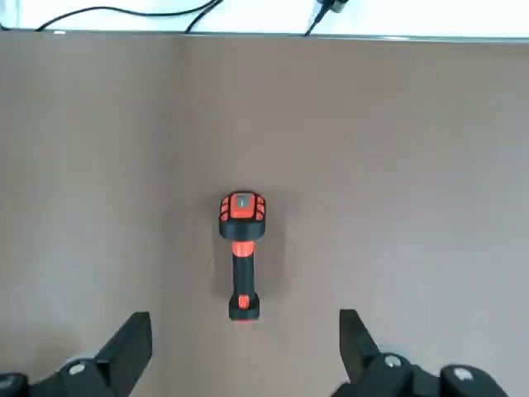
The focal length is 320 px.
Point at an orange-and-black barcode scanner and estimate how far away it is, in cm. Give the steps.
Location: (243, 208)
Edges: (242, 191), (242, 319)
Size in the image = 319 − 191 = 128 px
True size ≈ 19.4 cm
Distance from the camera = focal length × true size / size in the image = 320 × 19.4 / 128 = 48.5 cm
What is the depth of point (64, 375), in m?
0.093
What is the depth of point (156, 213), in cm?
52.9
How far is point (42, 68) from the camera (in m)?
0.513
